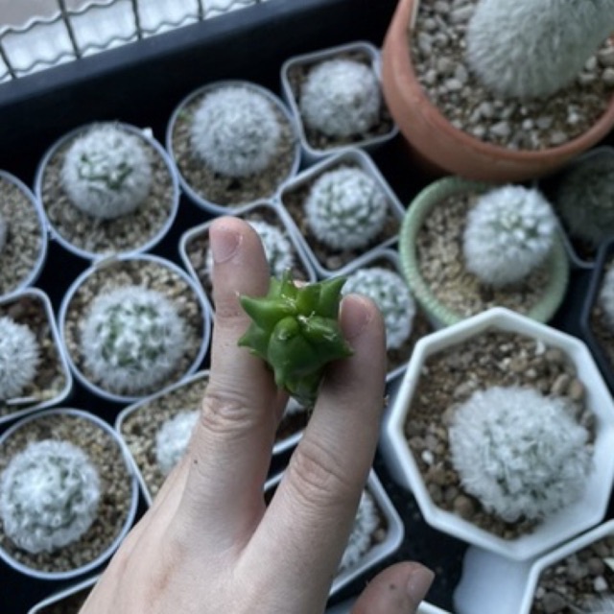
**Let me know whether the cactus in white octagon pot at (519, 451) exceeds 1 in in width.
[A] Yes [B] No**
A

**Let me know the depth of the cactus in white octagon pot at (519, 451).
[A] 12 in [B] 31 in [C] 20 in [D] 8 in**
C

